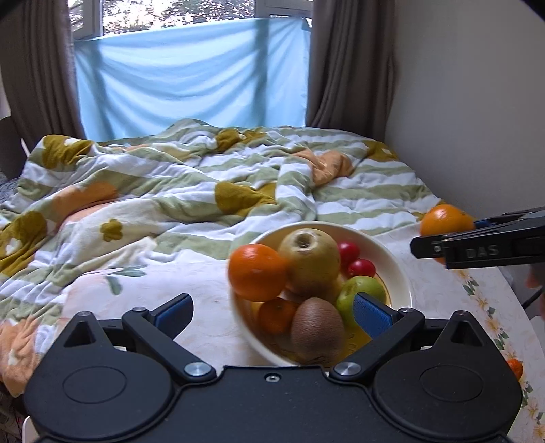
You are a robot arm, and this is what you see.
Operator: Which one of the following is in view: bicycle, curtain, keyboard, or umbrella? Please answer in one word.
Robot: Curtain
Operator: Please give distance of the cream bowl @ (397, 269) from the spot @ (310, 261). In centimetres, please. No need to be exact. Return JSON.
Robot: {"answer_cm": 11}
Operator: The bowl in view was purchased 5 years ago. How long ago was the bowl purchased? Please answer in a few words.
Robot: 5 years ago
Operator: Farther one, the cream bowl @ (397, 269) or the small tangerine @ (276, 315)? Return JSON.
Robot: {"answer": "cream bowl"}
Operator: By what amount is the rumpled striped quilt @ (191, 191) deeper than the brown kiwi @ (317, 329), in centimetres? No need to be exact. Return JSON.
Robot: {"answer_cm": 47}
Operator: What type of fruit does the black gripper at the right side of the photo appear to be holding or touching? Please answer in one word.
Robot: Orange
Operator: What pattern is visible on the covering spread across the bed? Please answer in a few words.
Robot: Flowers and leaves
